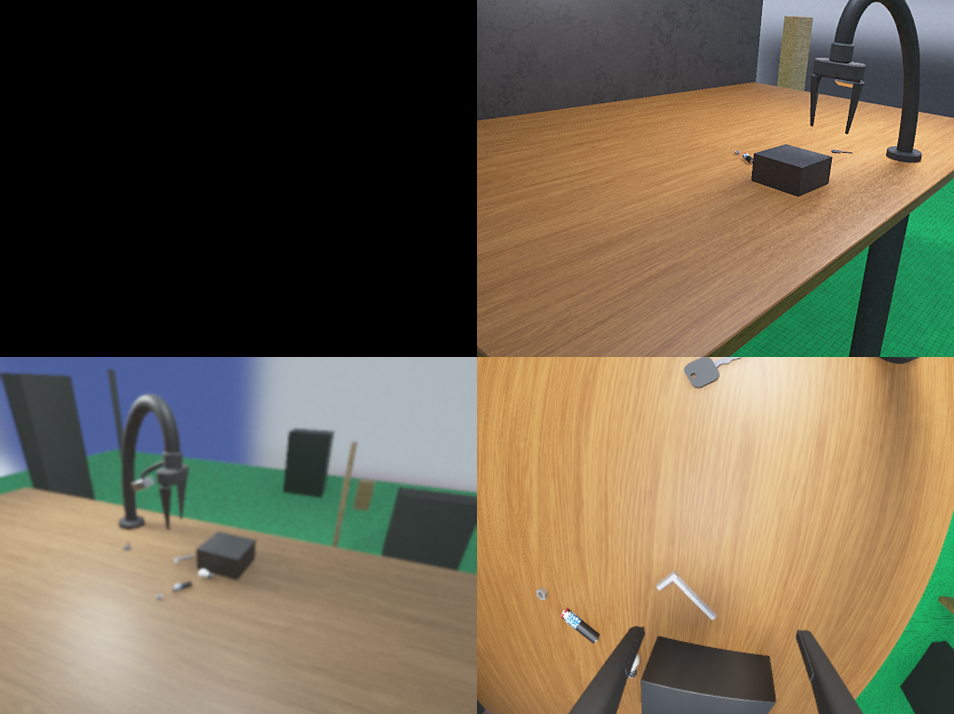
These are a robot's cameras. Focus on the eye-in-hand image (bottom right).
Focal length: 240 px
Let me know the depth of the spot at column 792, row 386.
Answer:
Around 157 millimeters.
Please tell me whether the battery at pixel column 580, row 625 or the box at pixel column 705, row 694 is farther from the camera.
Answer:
The battery.
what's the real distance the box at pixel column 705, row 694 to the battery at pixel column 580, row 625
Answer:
Around 155 millimeters.
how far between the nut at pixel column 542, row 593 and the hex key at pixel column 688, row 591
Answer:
Around 177 millimeters.
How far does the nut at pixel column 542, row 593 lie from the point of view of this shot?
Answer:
Around 226 millimeters.
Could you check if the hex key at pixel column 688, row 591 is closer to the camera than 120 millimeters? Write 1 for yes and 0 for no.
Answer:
0
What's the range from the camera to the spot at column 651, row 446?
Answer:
Around 179 millimeters.
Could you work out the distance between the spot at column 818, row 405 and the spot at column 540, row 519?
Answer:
Around 276 millimeters.
